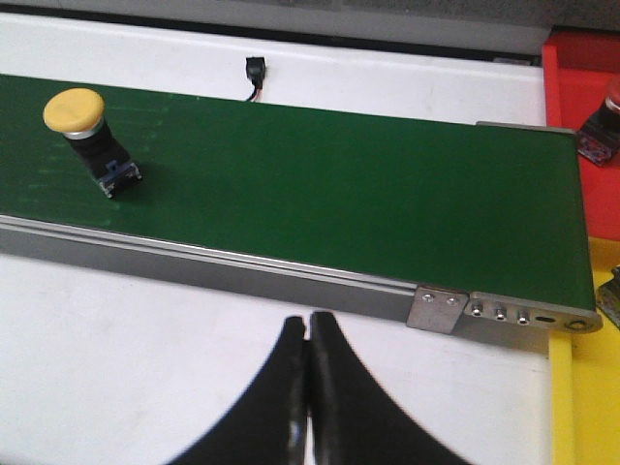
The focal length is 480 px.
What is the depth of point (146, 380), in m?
0.356
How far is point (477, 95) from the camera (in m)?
0.497
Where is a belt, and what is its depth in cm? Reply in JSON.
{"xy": [339, 185], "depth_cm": 35.8}
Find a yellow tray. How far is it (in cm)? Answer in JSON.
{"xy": [562, 397], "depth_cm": 30.8}
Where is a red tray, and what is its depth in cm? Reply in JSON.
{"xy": [567, 68], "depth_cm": 50.9}
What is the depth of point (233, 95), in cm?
51.9
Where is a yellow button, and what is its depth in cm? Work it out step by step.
Position in the image: (74, 108)
Edge pixels: (44, 110), (103, 110)
Span in pixels = 103 − 44 = 59 px
Real span ≈ 3.7 cm
Distance = focal length × real span / span in pixels = 480 × 3.7 / 59 = 30.1 cm
